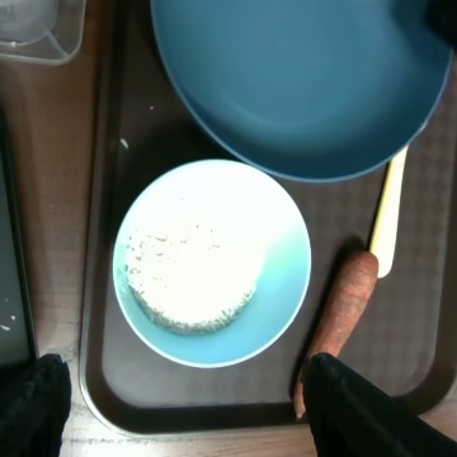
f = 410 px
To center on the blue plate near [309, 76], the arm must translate right.
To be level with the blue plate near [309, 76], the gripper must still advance 9.5 inches.
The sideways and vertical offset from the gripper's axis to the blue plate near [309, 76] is 3.5 inches right and 1.6 inches up.
